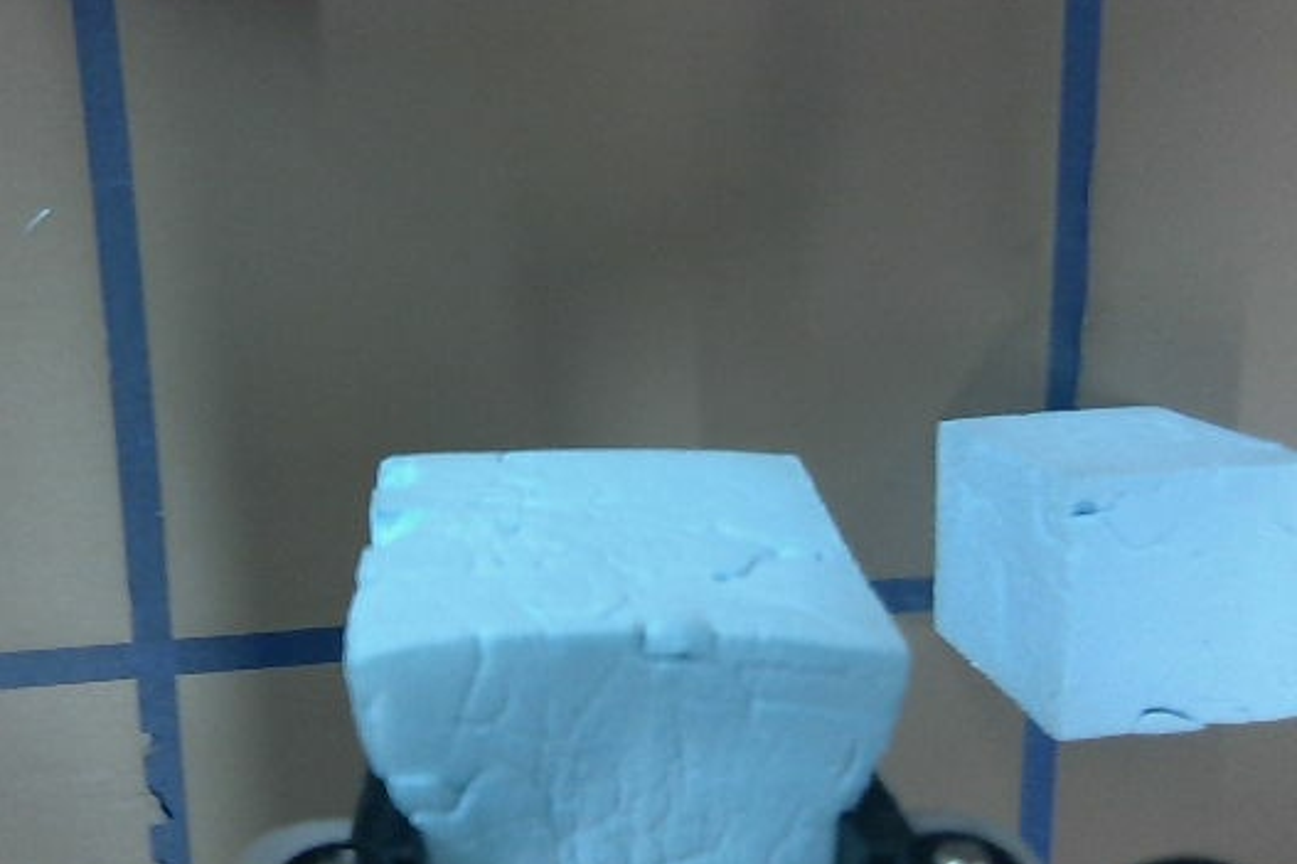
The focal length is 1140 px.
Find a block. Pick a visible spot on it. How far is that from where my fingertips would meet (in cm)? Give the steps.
Where the fingertips would meet: at (604, 758), depth ≈ 16.0 cm
Block: at (626, 663), depth ≈ 12.0 cm
Forward = object depth − fingertip depth = 12.0 − 16.0 = -4.0 cm
Right of the fingertips ≈ -0.1 cm
Down from the fingertips ≈ -2.4 cm
Straight-line distance = √(forward² + right² + down²) = √((-4.0)² + (-0.1)² + (-2.4)²) = 4.7 cm
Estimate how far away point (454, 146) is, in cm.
28.0
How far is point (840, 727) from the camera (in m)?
0.12
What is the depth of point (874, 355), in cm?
29.8
